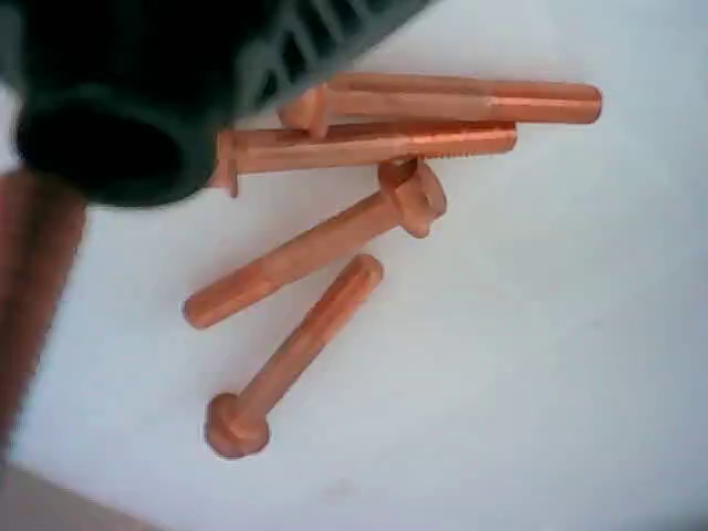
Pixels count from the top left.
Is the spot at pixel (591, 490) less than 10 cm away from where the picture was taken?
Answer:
No.
